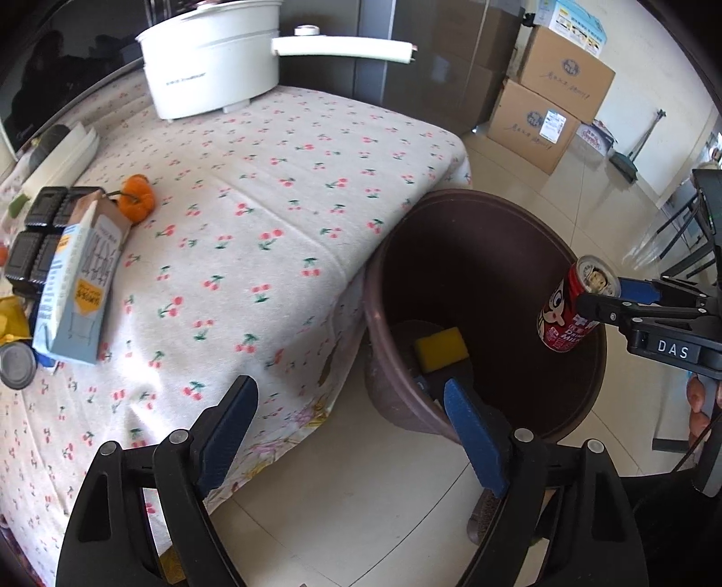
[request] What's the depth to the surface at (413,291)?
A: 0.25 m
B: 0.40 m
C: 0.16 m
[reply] B
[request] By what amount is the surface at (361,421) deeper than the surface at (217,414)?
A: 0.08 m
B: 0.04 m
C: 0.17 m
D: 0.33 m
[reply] D
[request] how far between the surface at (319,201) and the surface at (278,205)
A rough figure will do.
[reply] 0.03 m.
